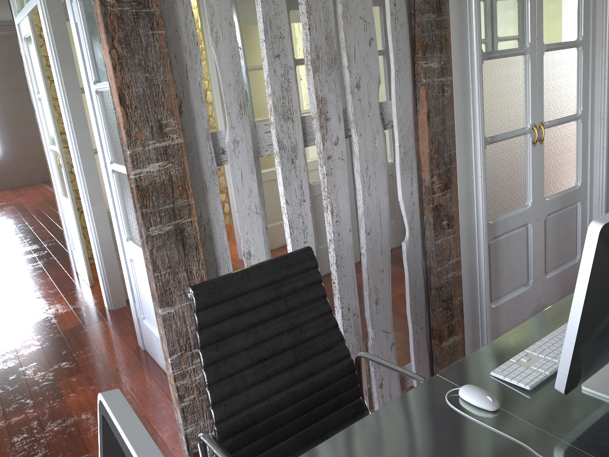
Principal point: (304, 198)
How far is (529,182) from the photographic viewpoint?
9.44 ft

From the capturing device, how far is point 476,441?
1160 mm

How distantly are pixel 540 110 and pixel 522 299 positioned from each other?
3.45 ft

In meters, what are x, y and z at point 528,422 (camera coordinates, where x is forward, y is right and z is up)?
(1.20, 0.51, -0.51)

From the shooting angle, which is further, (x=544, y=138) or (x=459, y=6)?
(x=544, y=138)

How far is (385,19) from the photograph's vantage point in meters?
4.09

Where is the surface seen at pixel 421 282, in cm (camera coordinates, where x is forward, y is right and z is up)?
(247, 55, -39)

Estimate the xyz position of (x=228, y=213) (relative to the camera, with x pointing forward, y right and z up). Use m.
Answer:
(5.80, -0.83, -0.16)

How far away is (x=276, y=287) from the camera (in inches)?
62.2

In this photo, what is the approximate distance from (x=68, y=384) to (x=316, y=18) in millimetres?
2435

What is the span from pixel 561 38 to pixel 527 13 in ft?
1.14

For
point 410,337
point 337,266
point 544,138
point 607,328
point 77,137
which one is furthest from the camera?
point 77,137

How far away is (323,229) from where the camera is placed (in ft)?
13.3

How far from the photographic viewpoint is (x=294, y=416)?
5.15 ft

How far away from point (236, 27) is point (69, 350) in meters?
2.56

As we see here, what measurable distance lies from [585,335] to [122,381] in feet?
8.36

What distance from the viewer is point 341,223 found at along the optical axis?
214cm

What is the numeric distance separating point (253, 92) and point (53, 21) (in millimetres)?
3804

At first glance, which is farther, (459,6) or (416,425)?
(459,6)

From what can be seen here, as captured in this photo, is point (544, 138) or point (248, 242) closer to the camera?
point (248, 242)

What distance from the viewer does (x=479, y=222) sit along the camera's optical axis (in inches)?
101

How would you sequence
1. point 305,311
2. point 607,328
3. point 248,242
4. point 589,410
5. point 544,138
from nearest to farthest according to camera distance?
point 607,328 → point 589,410 → point 305,311 → point 248,242 → point 544,138

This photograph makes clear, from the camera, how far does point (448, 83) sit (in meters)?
2.33
